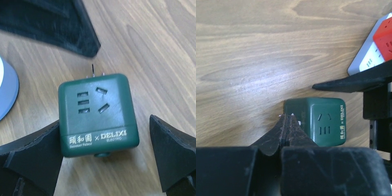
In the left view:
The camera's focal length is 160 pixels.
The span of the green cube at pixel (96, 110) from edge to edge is 54 millimetres.
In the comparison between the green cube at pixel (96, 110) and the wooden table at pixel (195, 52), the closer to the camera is the green cube.
